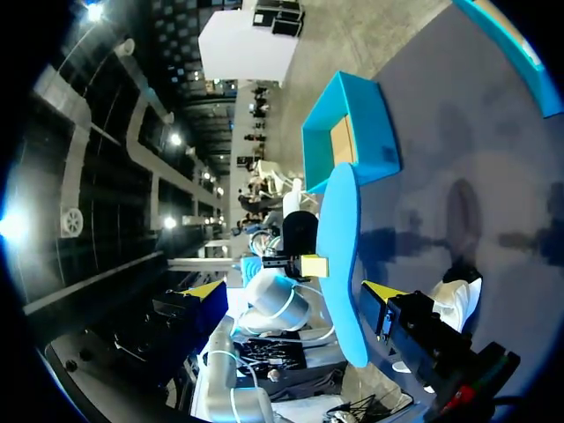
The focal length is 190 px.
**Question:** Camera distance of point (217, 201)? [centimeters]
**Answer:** 752.7cm.

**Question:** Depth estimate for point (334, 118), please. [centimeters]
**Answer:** 65.2cm.

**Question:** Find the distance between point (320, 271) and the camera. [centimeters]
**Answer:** 20.2cm.

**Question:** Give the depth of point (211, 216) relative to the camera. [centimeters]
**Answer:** 744.0cm.

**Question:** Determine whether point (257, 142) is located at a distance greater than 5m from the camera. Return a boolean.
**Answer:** True

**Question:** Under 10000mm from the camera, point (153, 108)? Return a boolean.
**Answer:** True

